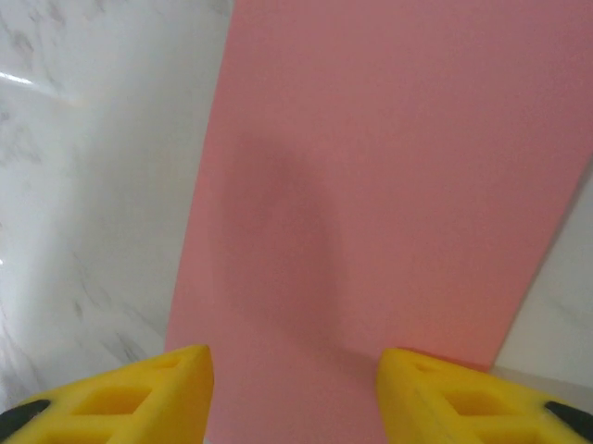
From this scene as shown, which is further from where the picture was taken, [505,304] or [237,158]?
[237,158]

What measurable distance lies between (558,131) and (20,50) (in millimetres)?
234

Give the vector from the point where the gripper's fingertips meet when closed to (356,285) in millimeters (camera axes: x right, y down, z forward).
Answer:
(15, -20, 2)

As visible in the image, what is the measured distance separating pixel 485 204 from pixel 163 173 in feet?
0.349

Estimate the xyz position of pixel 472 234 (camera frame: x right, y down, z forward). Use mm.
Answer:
(39, 2, 80)

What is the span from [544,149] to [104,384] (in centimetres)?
9.9

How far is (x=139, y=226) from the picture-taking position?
143 mm

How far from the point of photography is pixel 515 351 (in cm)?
7.8

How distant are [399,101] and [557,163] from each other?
3.5 centimetres

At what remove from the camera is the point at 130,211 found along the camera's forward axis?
14.6 cm

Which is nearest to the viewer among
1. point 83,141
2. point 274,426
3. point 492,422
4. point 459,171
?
point 492,422

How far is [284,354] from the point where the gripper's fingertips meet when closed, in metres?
0.017

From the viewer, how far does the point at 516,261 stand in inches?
3.00

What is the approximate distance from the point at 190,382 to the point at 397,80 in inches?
3.25

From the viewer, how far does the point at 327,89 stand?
96 millimetres

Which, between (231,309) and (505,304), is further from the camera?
(231,309)

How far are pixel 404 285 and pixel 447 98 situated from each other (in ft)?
0.145

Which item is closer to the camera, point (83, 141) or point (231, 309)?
point (231, 309)

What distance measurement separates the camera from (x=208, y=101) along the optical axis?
0.392 ft

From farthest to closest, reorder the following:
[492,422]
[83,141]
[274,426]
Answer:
[83,141] > [274,426] > [492,422]

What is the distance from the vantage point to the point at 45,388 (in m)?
0.197

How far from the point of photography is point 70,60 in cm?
16.1

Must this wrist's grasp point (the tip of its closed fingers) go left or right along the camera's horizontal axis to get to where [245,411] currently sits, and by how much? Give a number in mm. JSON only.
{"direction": "left", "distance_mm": 17}

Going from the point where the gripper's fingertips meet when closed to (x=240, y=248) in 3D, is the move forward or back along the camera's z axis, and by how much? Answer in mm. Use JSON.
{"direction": "forward", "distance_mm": 22}

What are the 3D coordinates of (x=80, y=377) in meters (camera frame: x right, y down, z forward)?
(-0.106, 0.075, 0.177)

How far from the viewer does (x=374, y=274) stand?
0.093 meters

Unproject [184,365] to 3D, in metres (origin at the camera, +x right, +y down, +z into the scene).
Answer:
(-0.024, 0.030, 0.078)
